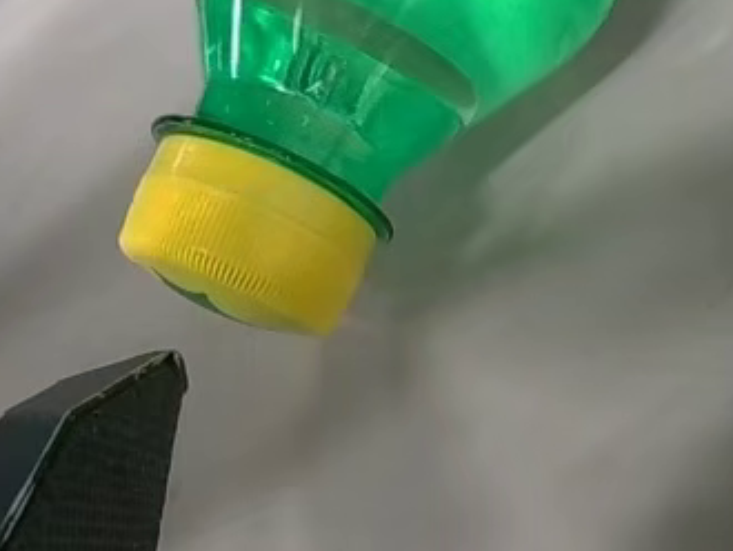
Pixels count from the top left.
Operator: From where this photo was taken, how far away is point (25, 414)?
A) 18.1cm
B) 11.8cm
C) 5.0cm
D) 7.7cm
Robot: D)
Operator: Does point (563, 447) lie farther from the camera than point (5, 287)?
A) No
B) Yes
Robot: A)
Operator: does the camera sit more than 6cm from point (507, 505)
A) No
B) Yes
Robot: B)
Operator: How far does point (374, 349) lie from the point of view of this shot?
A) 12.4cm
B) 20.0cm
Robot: A)
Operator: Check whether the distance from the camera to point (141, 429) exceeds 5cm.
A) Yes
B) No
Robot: A)
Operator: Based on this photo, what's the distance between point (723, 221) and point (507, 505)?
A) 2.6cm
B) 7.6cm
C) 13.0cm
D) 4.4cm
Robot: D)
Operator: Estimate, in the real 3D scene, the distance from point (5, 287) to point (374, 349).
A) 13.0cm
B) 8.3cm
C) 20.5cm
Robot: B)
